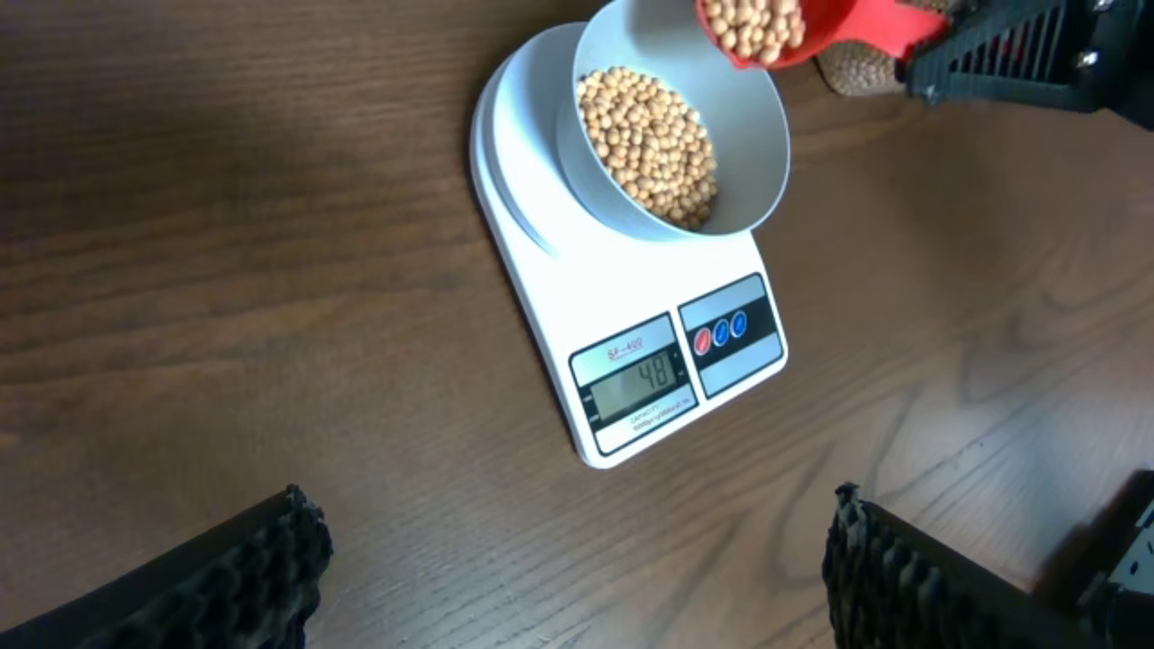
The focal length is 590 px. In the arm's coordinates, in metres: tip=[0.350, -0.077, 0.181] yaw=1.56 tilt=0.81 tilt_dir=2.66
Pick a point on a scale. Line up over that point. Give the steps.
Scale: at (655, 323)
Going straight down, the gripper lands at: (392, 492)
Error right in the picture ≈ 0.126 m
Error up in the picture ≈ 0.088 m
Picture right, in the arm's axes = (cos(yaw), sin(yaw)) = (cos(1.56), sin(1.56)) = (0.011, 1.000)
Picture up, in the arm's axes = (-sin(yaw), cos(yaw)) = (-1.000, 0.011)
Move = error right × picture right + error up × picture up = 0.126 × (0.011, 1.000) + 0.088 × (-1.000, 0.011) = (-0.087, 0.127) m
Goal = tip + move = (0.350, -0.077) + (-0.087, 0.127) = (0.263, 0.050) m
Length of the move = √((-0.087)² + 0.127²) = 0.154 m
Lined up before moving (within 0.02 m)? 0.154 ≥ 0.02, so no
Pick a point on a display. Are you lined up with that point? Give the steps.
Display: at (646, 377)
Going straight down, the gripper lands at: (392, 492)
Error right in the picture ≈ 0.122 m
Error up in the picture ≈ 0.059 m
Picture right, in the arm's axes = (cos(yaw), sin(yaw)) = (cos(1.56), sin(1.56)) = (0.011, 1.000)
Picture up, in the arm's axes = (-sin(yaw), cos(yaw)) = (-1.000, 0.011)
Move = error right × picture right + error up × picture up = 0.122 × (0.011, 1.000) + 0.059 × (-1.000, 0.011) = (-0.058, 0.123) m
Goal = tip + move = (0.350, -0.077) + (-0.058, 0.123) = (0.292, 0.046) m
Length of the move = √((-0.058)² + 0.123²) = 0.136 m
Lined up (within 0.02 m)? 0.136 ≥ 0.02, so no
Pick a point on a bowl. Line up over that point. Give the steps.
Bowl: at (642, 35)
Going straight down, the gripper lands at: (392, 492)
Error right in the picture ≈ 0.091 m
Error up in the picture ≈ 0.223 m
Picture right, in the arm's axes = (cos(yaw), sin(yaw)) = (cos(1.56), sin(1.56)) = (0.011, 1.000)
Picture up, in the arm's axes = (-sin(yaw), cos(yaw)) = (-1.000, 0.011)
Move = error right × picture right + error up × picture up = 0.091 × (0.011, 1.000) + 0.223 × (-1.000, 0.011) = (-0.222, 0.093) m
Goal = tip + move = (0.350, -0.077) + (-0.222, 0.093) = (0.128, 0.016) m
Length of the move = √((-0.222)² + 0.093²) = 0.241 m
Lined up before moving (within 0.02 m)? 0.241 ≥ 0.02, so no
